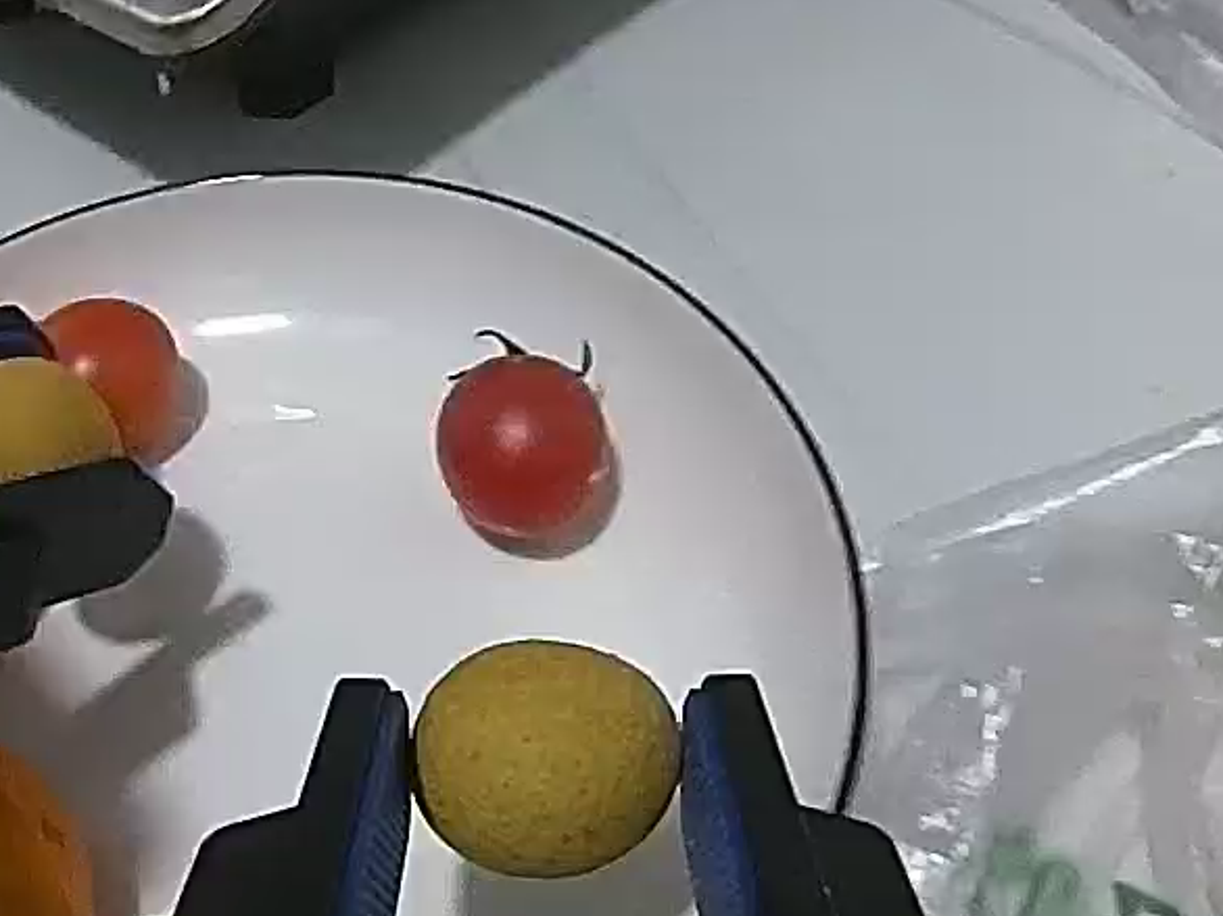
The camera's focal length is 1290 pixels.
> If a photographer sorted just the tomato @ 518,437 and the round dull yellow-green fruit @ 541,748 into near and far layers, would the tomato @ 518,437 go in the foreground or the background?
the background
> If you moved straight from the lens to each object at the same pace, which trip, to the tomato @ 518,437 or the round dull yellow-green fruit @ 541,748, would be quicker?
the round dull yellow-green fruit
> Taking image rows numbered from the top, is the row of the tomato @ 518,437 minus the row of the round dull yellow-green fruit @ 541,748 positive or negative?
negative
